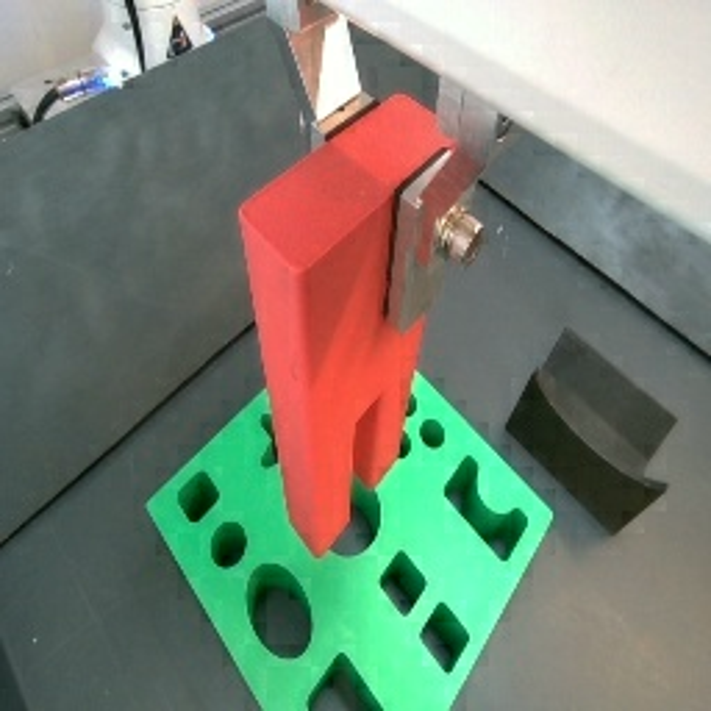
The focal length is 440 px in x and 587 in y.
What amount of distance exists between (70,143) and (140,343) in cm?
31.9

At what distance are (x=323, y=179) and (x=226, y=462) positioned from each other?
270mm

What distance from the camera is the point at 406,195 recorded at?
4.65 inches

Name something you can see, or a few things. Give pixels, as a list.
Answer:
- curved notch (587, 423)
- green board (223, 556)

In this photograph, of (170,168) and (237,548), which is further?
(170,168)

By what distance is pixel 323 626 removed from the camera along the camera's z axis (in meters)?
0.303

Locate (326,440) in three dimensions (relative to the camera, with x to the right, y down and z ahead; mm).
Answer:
(-8, 23, 166)

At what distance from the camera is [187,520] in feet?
1.085

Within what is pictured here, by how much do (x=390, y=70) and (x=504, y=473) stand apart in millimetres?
595

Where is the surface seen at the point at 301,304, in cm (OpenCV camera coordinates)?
(-1.2, -1.1, 11.7)

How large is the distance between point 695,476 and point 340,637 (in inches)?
14.92

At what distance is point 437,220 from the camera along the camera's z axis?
4.74 inches

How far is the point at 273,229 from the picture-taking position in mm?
113

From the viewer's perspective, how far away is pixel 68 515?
1.237 ft

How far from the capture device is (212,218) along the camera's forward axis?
22.01 inches

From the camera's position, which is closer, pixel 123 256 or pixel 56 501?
pixel 56 501

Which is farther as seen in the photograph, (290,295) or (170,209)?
(170,209)

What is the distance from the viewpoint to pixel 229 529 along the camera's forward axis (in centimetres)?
33.9
